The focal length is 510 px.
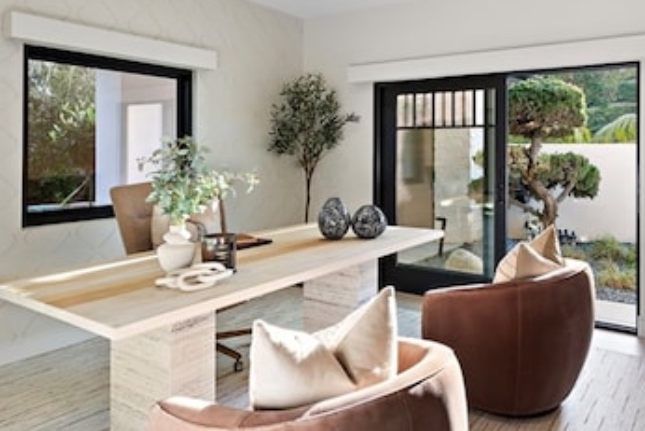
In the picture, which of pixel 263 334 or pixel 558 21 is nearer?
pixel 263 334

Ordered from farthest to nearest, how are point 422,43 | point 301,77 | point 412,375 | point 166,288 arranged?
1. point 301,77
2. point 422,43
3. point 166,288
4. point 412,375

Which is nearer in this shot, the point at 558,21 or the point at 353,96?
the point at 558,21

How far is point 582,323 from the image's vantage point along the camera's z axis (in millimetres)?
2217

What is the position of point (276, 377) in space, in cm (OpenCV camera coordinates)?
(-9, 38, 134)

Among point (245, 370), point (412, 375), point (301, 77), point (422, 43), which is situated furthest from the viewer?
point (301, 77)

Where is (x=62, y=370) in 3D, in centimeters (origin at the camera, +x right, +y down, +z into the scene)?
(-140, 83, 341)

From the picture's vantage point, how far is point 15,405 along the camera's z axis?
3001 mm

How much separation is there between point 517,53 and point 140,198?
103 inches

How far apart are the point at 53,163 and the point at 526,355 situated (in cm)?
309

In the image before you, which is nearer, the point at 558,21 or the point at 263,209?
the point at 558,21

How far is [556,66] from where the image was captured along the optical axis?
10.6 feet

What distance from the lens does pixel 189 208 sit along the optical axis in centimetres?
237

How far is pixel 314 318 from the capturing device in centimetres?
332

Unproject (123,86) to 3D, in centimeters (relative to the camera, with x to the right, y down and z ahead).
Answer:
(-138, -96, 399)

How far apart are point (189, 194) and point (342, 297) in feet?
3.91

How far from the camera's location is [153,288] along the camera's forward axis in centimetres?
223

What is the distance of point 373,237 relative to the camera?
306cm

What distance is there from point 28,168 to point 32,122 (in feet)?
0.94

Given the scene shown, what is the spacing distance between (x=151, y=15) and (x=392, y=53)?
6.05 ft

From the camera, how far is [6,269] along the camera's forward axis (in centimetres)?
349

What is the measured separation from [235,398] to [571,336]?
1.67 metres

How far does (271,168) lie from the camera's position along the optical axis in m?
4.81
